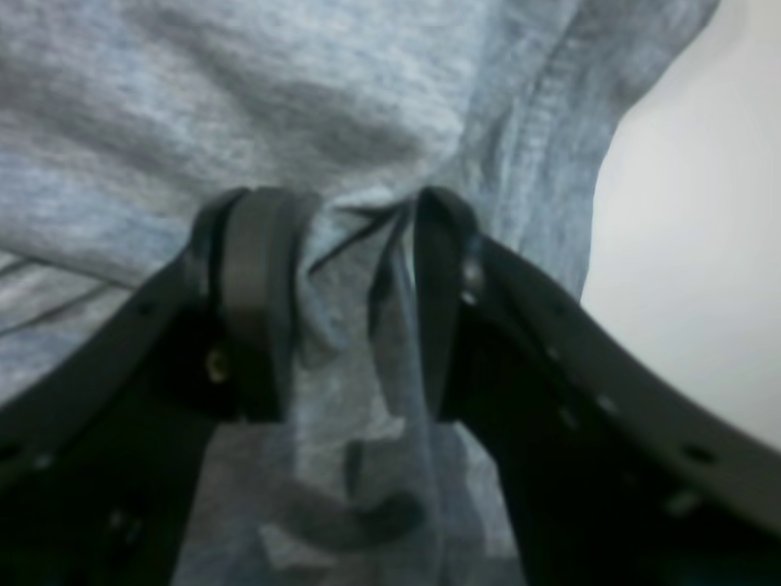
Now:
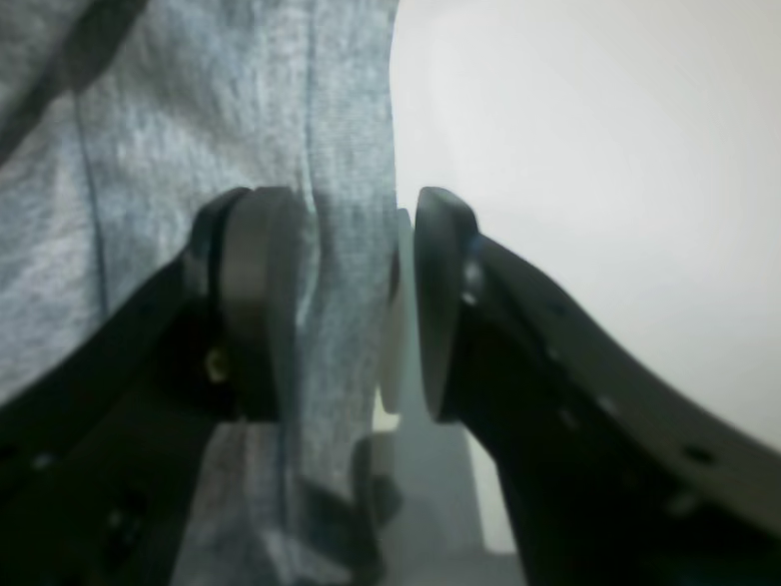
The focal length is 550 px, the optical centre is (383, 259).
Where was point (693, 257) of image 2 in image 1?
[691, 232]
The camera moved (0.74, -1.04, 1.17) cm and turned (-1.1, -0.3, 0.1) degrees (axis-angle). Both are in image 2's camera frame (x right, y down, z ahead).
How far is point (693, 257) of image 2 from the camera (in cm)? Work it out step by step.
Match in image 1: (691, 232)
Lens distortion: small
Corrected for the turn = (691, 232) rotated by (1.1, 0.3, -0.1) degrees = (695, 221)
Shift in y = 221 - 257 = -36 px
Pixels from centre = 221 - 259 = -38 px
Depth = (focal length · move down - pixels from centre · move ahead) / shift = (550 · (-1.04) - (-38) · 1.17) / (-36) = (-572 - (-44.46)) / (-36) = -527.54 / (-36) = 14.7 cm
